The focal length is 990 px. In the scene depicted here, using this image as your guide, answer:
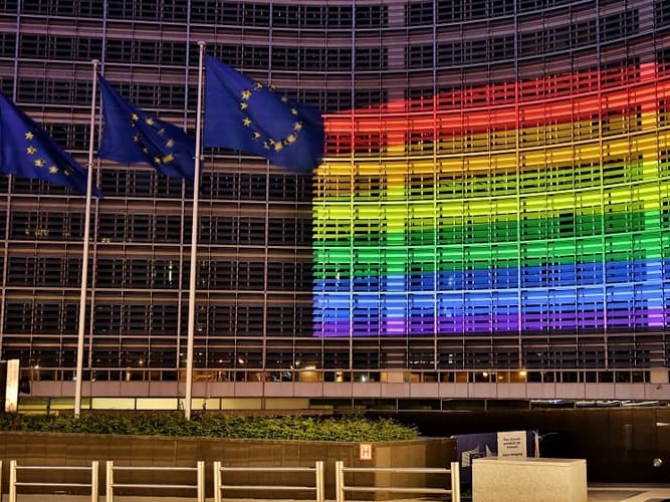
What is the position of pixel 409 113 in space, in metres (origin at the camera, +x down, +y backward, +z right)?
(-7.45, -53.73, 4.04)

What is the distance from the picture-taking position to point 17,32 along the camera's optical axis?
54.2 meters

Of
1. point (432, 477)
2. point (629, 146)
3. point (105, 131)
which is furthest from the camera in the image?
point (629, 146)

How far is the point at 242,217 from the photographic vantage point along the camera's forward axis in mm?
53666

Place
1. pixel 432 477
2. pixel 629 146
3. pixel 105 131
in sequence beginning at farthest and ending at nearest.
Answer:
pixel 629 146, pixel 105 131, pixel 432 477

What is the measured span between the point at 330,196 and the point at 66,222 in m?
14.2

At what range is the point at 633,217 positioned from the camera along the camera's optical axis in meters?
47.9

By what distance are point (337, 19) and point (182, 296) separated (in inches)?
694

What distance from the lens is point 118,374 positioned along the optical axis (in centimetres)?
5226

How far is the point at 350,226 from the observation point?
5312 cm

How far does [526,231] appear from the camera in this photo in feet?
166

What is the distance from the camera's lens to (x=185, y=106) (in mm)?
53928

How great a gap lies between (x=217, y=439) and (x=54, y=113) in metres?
34.4

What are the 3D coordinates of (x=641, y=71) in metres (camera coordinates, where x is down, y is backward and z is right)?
(-8.90, -48.78, 15.20)

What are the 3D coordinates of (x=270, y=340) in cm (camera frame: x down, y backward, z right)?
(478, -5275, -342)

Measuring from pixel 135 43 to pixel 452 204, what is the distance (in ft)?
64.2

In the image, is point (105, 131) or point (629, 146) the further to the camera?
point (629, 146)

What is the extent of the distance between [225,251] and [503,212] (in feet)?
49.0

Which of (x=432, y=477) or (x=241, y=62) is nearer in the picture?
(x=432, y=477)

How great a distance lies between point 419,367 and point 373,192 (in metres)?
9.73

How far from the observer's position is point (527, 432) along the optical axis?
89.9 ft

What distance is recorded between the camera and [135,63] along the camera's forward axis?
54401 millimetres

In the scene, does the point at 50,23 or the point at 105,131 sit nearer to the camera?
the point at 105,131
